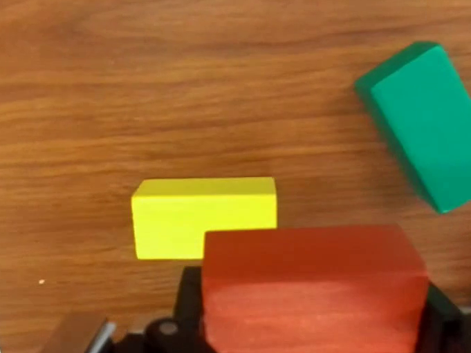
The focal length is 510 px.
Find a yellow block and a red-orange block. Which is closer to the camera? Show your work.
Yellow block: pixel (184, 207), depth ≈ 20.6 cm
Red-orange block: pixel (313, 291), depth ≈ 13.6 cm
Compare the depths: 13.6 < 20.6
Closer: red-orange block
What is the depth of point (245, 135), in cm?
22.5
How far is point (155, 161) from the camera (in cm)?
23.2
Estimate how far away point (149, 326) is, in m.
0.121
